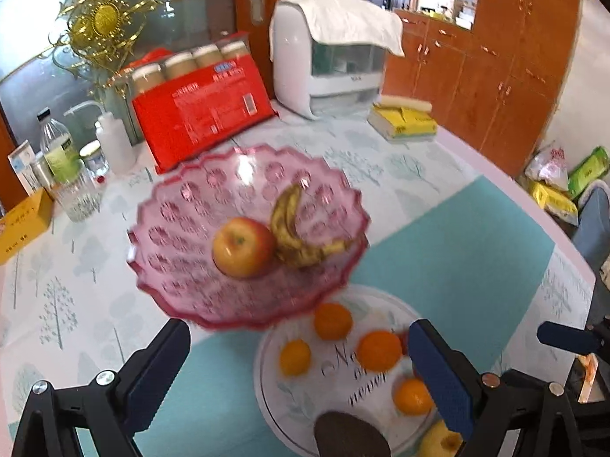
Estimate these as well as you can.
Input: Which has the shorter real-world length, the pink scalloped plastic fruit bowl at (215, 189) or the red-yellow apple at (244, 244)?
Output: The red-yellow apple.
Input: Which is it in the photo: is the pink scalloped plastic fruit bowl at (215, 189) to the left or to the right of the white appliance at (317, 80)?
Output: Left.
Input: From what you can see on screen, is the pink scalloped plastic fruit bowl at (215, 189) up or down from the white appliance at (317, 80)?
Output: Down.
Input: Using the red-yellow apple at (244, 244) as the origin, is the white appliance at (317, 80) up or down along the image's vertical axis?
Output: Up.
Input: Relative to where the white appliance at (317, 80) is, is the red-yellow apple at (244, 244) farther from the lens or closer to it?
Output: Closer.
